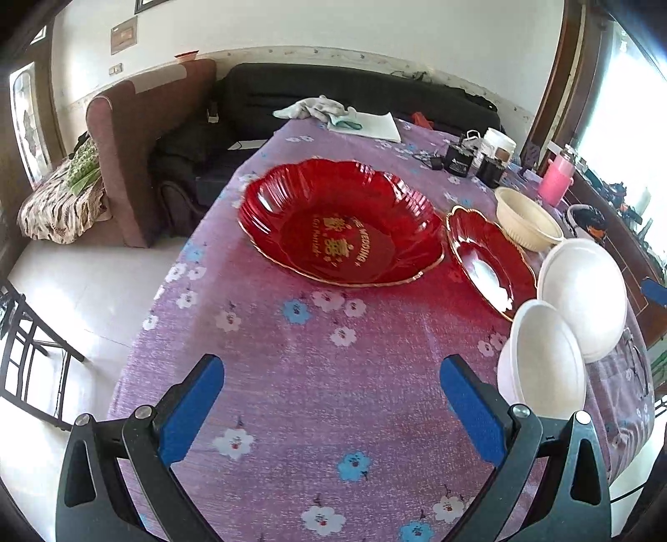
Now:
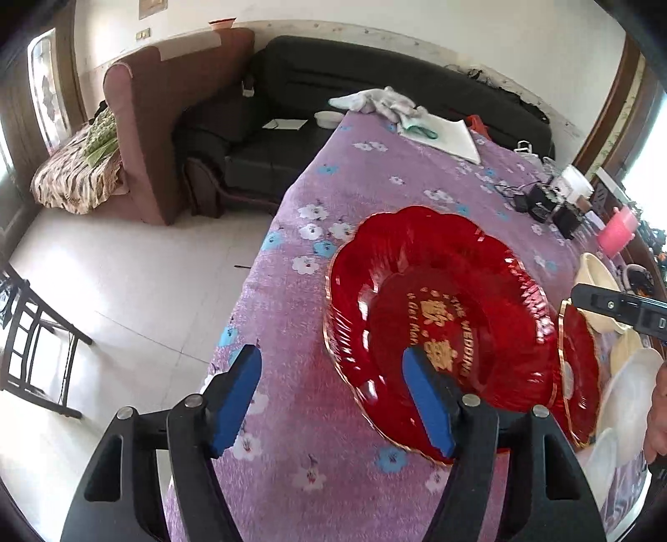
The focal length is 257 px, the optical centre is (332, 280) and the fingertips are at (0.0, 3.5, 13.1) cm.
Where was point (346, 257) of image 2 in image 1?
[258, 187]
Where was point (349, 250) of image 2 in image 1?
[260, 183]
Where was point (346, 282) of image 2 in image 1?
[260, 201]
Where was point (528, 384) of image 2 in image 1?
[414, 260]
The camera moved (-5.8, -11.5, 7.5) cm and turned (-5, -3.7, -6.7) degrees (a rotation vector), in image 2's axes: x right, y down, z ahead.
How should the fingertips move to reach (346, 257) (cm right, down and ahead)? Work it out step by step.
Same point in image 1: (258, 187)
Lens distortion: too large to triangulate
Depth ≈ 17.2 cm
Right of the camera = (x − centre x) × depth / focal length = (346 − 332) × 17.2 / 257 = 0.9 cm
Down from the camera = (y − centre y) × depth / focal length = (257 − 280) × 17.2 / 257 = -1.5 cm
From the fingertips = (right, down, depth) − fingertips = (0.9, -1.5, 17.2) − (0.0, 3.5, 13.1) = (0.9, -5.0, 4.1) cm
Between the fingers? no
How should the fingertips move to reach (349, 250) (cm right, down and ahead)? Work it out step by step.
Same point in image 1: (260, 183)
Lens distortion: too large to triangulate
Depth ≈ 17.5 cm
Right of the camera = (x − centre x) × depth / focal length = (349 − 332) × 17.5 / 257 = 1.2 cm
Down from the camera = (y − centre y) × depth / focal length = (250 − 280) × 17.5 / 257 = -2.0 cm
From the fingertips = (right, down, depth) − fingertips = (1.2, -2.0, 17.5) − (0.0, 3.5, 13.1) = (1.2, -5.5, 4.4) cm
Between the fingers? no
